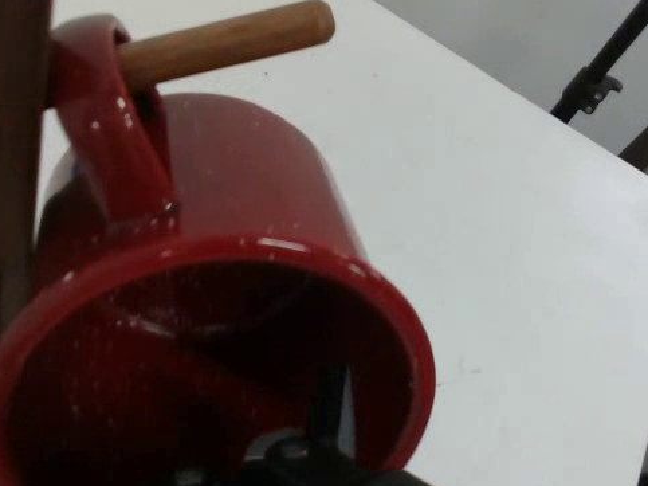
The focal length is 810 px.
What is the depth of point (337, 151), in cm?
52.8
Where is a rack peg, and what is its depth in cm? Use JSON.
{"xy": [231, 36], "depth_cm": 16.9}
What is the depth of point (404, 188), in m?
0.533
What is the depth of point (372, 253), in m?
0.501
